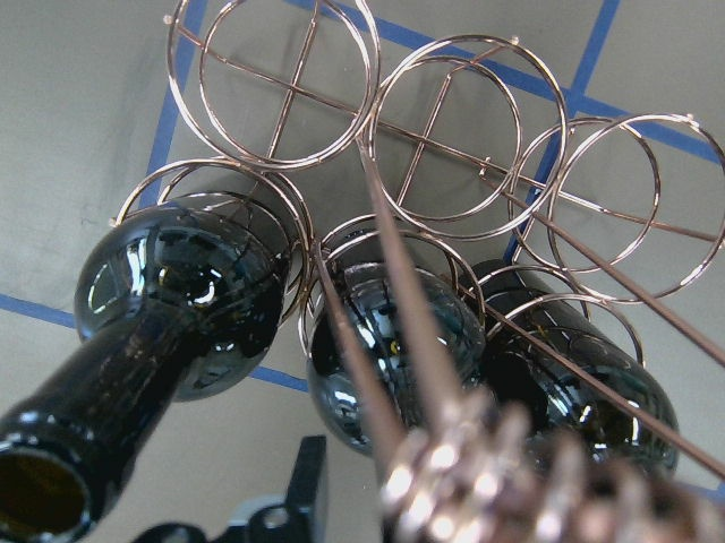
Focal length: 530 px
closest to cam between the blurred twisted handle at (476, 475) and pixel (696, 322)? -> The blurred twisted handle at (476, 475)
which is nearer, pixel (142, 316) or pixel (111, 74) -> Pixel (142, 316)
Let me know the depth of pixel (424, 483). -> 12.2 cm
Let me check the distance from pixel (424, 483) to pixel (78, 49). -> 32.0 cm
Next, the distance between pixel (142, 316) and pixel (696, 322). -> 38.2 cm
